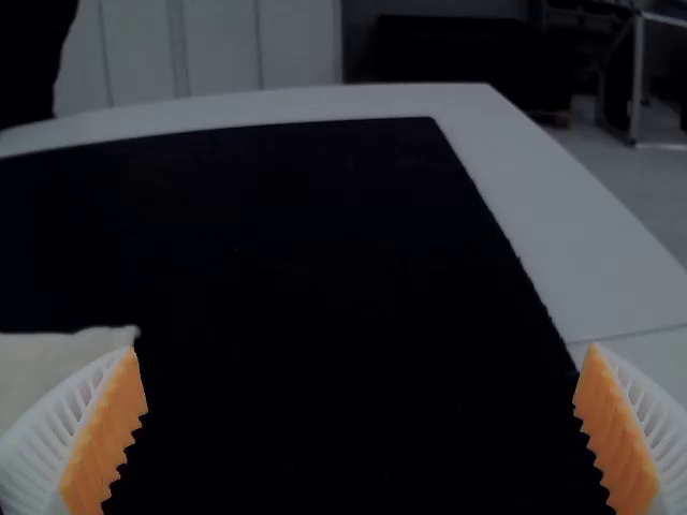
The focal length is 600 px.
**Check whether the distance from the camera to the towel at x=54, y=366 exceeds 800 mm. Answer yes or no.**
no

**Check whether the distance from the camera to the spot at pixel x=564, y=321 exceeds 930 mm. Answer yes or no.**
no

**Check whether the distance from the camera to the spot at pixel x=413, y=168 exceeds 1300 mm. Answer yes or no.**
no

**Check whether the distance from the camera to the spot at pixel x=234, y=109 exceeds 700 mm. Answer yes or no.**
yes

